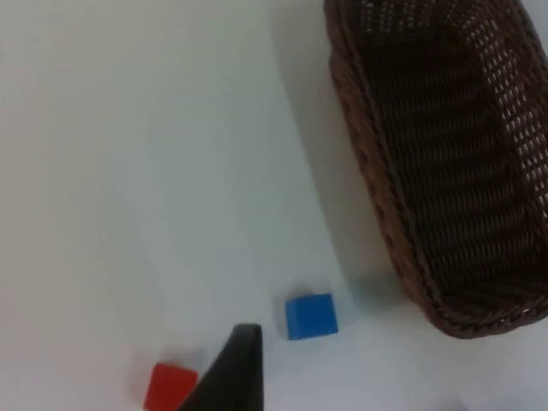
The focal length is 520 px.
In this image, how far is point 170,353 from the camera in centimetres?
36.5

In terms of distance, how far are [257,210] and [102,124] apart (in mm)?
135

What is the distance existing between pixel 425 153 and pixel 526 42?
0.124m

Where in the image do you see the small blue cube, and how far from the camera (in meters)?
[312,315], 0.367 meters

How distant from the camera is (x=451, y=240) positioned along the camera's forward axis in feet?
1.424

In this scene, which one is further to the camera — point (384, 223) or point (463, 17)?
point (463, 17)

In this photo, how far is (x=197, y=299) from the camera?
1.248ft

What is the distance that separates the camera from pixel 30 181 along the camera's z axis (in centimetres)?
37.8

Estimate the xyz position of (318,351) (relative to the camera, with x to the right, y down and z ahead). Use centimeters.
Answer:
(3.0, 10.1, 39.0)

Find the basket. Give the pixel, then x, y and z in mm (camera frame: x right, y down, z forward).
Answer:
(359, 153), at (67, -50, 431)

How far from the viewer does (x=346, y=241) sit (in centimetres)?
42.3

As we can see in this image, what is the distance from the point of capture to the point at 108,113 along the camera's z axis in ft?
1.337

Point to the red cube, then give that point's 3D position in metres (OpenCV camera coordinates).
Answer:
(169, 385), at (-0.068, 0.107, 0.330)

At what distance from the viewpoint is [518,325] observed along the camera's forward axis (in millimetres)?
366

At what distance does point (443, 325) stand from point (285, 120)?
0.679 ft

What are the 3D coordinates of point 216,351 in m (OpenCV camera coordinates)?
(-0.043, 0.097, 0.373)

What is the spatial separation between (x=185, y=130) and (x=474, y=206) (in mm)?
250

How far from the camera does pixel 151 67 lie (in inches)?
16.86

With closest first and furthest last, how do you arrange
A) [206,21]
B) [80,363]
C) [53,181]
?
[80,363], [53,181], [206,21]

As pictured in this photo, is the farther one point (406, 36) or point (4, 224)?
point (406, 36)
